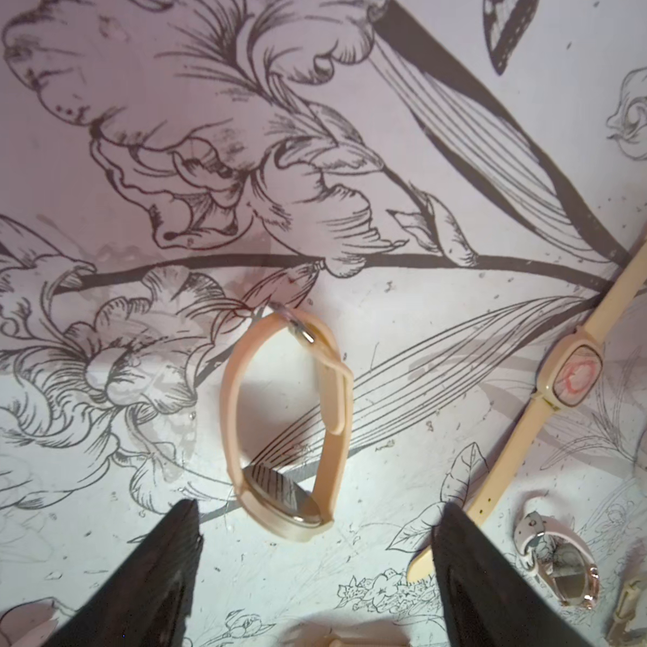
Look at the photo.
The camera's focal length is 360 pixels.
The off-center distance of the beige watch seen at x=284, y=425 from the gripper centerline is 14 millimeters left.
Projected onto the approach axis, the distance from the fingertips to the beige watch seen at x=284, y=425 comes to 48 millimeters.
